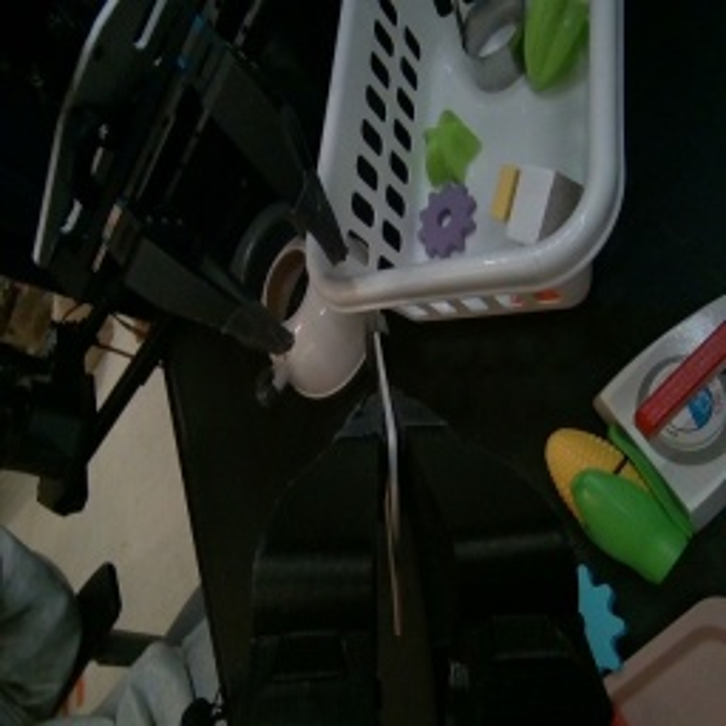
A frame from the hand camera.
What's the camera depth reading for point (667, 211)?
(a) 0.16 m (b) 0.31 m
(b) 0.31 m
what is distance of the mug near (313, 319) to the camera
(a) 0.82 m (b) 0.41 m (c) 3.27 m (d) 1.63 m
(b) 0.41 m
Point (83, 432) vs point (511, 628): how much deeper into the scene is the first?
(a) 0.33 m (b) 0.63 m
(b) 0.63 m
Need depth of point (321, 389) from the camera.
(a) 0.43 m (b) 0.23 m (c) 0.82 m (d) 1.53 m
(a) 0.43 m
